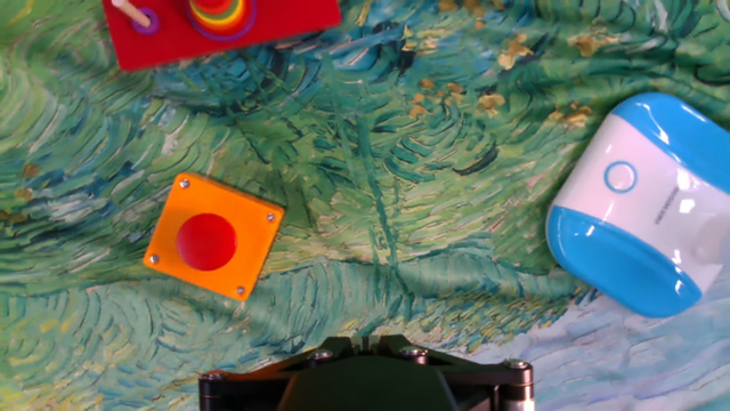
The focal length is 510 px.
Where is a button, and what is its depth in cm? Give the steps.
Position in the image: (621, 177)
Edge pixels: (619, 161), (619, 192)
Size in pixels = 192 − 161 = 31 px
Real size ≈ 2.5 cm
Depth = focal length × real size / size in pixels = 510 × 2.5 / 31 = 41.1 cm
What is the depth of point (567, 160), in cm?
44.8
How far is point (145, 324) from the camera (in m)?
0.436
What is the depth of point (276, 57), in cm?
42.3
